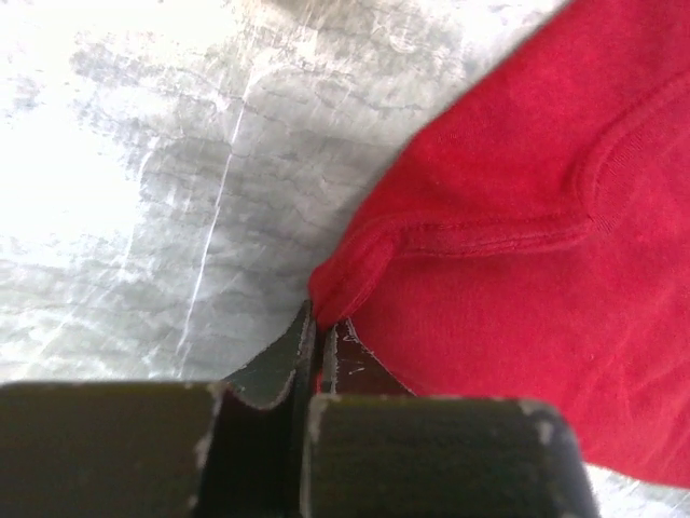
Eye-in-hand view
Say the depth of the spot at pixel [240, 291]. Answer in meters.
0.145m
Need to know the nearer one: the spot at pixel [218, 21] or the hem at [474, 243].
the spot at pixel [218, 21]
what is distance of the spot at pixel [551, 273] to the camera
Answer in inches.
6.9in
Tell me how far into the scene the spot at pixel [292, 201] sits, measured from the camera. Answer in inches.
5.5in
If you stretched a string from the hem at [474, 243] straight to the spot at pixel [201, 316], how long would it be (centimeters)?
9.7cm
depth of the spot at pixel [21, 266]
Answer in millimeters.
121mm
